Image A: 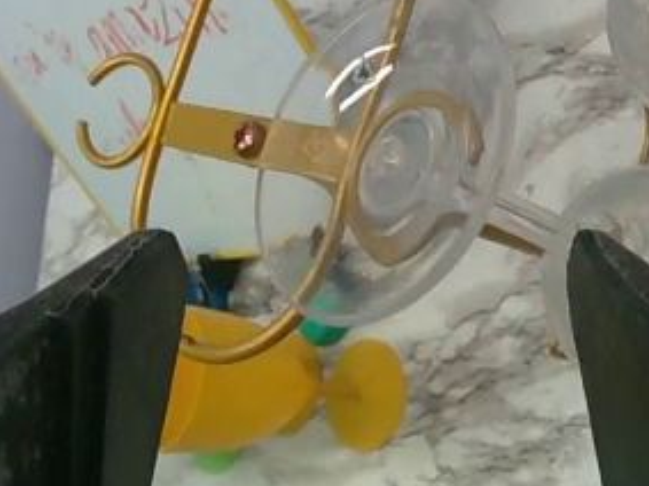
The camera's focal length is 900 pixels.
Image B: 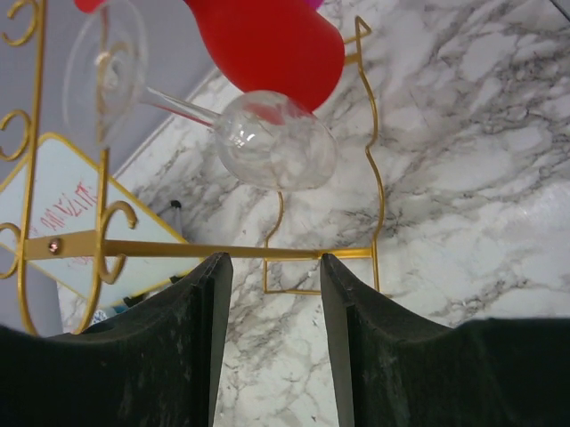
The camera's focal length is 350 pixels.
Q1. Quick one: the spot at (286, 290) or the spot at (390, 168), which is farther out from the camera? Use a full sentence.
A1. Depth comparison of the spot at (390, 168) and the spot at (286, 290): the farther is the spot at (286, 290).

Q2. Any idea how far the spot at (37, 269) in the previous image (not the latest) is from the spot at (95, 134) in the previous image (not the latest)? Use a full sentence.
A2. The actual distance between the spot at (37, 269) in the previous image (not the latest) and the spot at (95, 134) in the previous image (not the latest) is close to 15.8 in.

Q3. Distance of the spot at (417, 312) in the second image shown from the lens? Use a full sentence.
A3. The distance between the lens and the spot at (417, 312) in the second image shown is 15.4 in.

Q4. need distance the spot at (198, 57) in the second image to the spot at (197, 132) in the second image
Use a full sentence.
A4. The distance separating the spot at (198, 57) in the second image and the spot at (197, 132) in the second image is roughly 5.0 in.

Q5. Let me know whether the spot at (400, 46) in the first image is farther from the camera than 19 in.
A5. no

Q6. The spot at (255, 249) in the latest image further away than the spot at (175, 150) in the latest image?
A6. no

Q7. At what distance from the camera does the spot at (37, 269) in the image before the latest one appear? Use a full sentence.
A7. The depth of the spot at (37, 269) in the image before the latest one is 42.9 in.

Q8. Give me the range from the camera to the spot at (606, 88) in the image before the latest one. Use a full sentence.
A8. The distance from the camera to the spot at (606, 88) in the image before the latest one is 21.0 in.

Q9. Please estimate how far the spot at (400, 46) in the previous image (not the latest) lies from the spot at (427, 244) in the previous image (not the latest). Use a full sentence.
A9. The 3D distance between the spot at (400, 46) in the previous image (not the latest) and the spot at (427, 244) in the previous image (not the latest) comes to 1.9 in.

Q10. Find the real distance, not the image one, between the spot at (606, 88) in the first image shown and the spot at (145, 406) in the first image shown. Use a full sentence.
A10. A straight line from the spot at (606, 88) in the first image shown to the spot at (145, 406) in the first image shown would be 18.3 in long.

